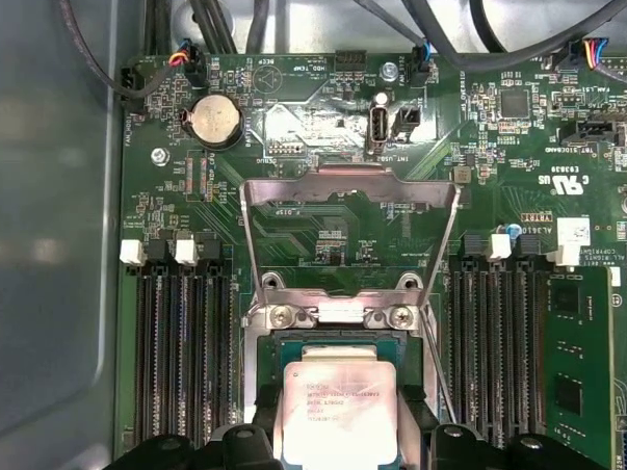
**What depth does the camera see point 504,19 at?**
About 18.5 centimeters.

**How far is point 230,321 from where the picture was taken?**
About 16.3 centimeters.

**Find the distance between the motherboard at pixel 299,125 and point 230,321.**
About 8.4 centimeters.

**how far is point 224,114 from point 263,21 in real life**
About 5.7 centimeters.

